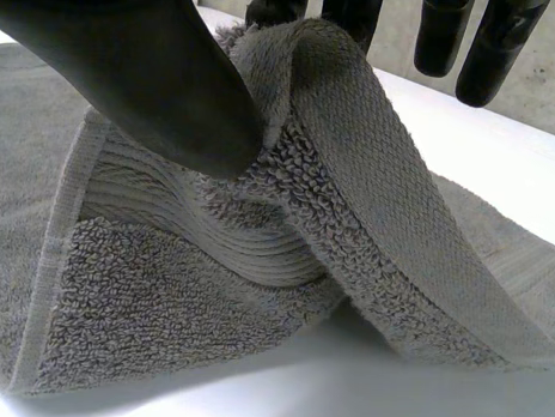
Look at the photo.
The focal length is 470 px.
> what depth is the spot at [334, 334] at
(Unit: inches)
Around 9.2 inches.
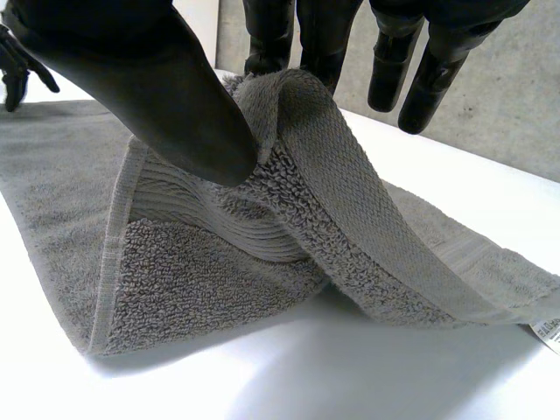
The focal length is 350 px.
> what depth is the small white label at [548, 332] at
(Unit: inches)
Around 9.4 inches.
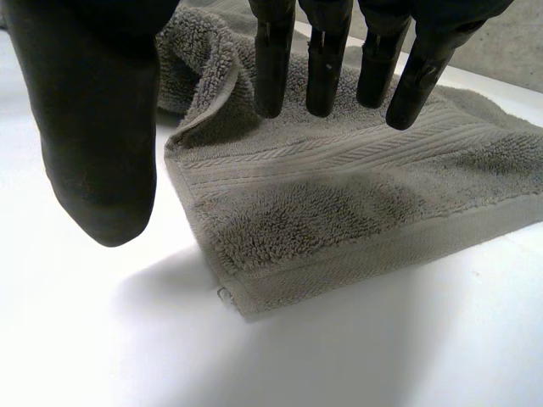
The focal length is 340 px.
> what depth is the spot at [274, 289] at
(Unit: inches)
Around 5.0 inches.
